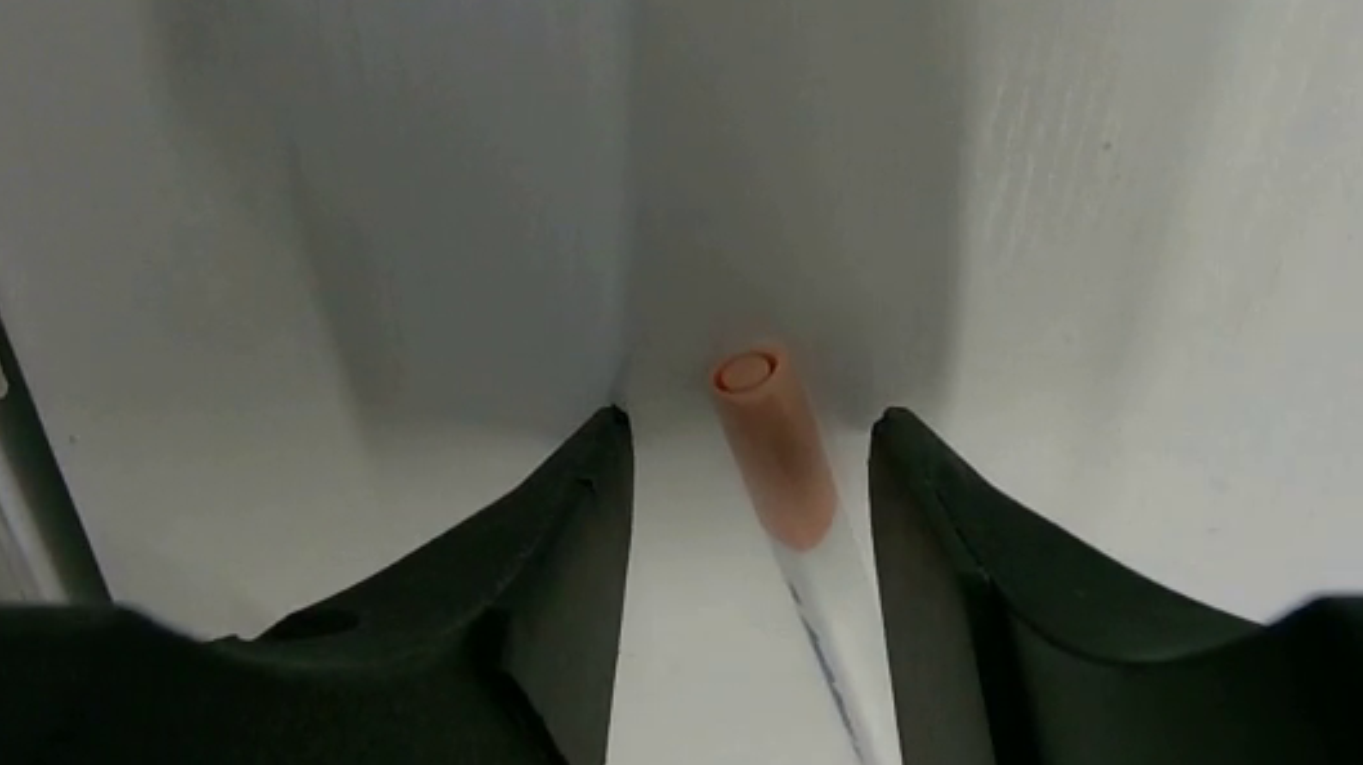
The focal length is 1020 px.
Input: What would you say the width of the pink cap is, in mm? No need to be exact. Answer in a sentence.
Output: The real width of the pink cap is roughly 13 millimeters.
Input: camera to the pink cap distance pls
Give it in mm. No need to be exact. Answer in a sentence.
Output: Along the camera's viewing axis, the pink cap is 145 millimeters out.
